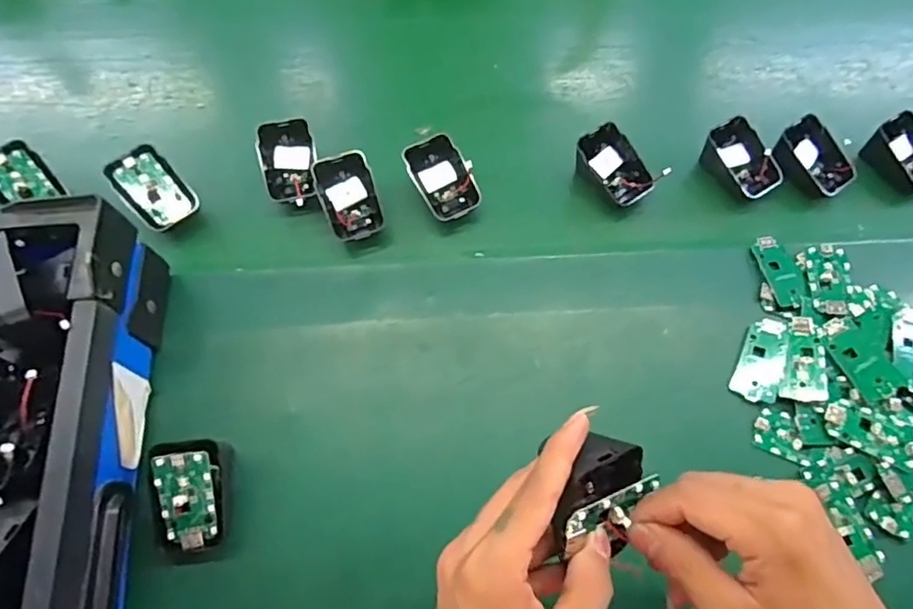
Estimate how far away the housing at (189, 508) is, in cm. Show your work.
Endpoints: (191, 440), (191, 562)
Real size ≈ 7.6 cm
Size in the image = 562 - 440 = 122 px
Focal length ≈ 580 px
Depth = focal length * real size / size in the image = 580 * 7.6 / 122 = 36.1 cm
